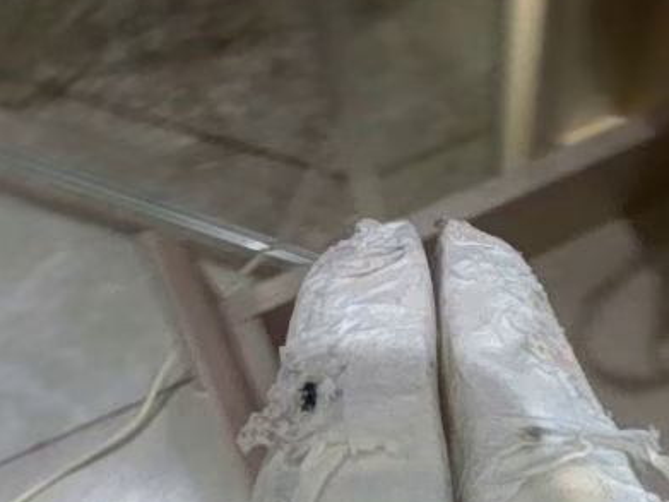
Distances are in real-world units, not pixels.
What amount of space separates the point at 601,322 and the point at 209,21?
2.046ft

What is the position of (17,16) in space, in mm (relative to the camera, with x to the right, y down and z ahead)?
(-356, -262, 1253)

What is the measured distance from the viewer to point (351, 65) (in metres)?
0.733

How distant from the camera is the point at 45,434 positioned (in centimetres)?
107.2

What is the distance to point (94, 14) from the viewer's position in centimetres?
124.1

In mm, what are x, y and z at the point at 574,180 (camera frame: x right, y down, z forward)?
(151, -45, 712)

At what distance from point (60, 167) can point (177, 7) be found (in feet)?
0.738

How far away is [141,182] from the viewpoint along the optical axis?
3.763 ft

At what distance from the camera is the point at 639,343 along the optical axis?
2.536 ft

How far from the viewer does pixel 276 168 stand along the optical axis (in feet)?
3.760

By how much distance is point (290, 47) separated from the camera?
1184mm

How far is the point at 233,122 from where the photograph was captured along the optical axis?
1.168m

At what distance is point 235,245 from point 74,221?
0.609 feet

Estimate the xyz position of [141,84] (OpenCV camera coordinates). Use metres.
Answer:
(-0.209, -0.177, 1.198)

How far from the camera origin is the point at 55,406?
1082 mm

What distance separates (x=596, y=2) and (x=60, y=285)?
2.070 feet
